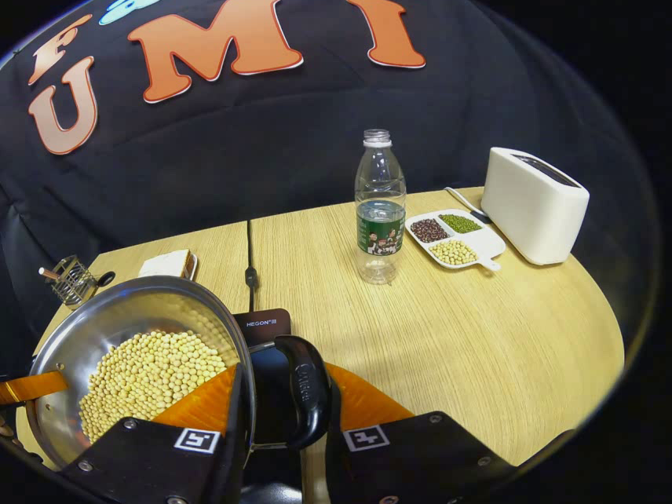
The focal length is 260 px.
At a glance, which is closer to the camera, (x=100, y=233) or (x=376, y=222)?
(x=376, y=222)

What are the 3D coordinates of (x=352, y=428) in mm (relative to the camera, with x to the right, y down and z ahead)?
(11, 74, 72)

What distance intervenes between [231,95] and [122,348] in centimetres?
51.9

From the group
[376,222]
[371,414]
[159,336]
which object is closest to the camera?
[371,414]

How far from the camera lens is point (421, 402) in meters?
0.20

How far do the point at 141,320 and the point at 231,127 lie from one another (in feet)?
1.43

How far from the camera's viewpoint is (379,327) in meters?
0.28

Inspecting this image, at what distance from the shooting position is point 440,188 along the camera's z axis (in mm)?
633

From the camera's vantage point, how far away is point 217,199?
50.0 cm

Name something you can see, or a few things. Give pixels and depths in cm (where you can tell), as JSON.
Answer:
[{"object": "cooktop", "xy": [264, 325], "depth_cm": 23.0}, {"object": "table", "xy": [481, 337], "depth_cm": 25.5}, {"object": "white toaster", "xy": [531, 202]}, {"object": "clear bottle", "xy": [380, 202]}]

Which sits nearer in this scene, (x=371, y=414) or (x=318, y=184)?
(x=371, y=414)

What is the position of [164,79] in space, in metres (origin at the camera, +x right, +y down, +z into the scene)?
(-0.296, -0.390, 0.285)

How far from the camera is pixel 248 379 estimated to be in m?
0.11

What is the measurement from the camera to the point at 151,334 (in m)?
0.19

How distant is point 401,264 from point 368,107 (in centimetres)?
39.5

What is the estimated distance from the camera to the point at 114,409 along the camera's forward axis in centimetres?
11.9

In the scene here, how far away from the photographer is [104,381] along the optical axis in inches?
5.65

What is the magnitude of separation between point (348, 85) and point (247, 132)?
9.85 inches
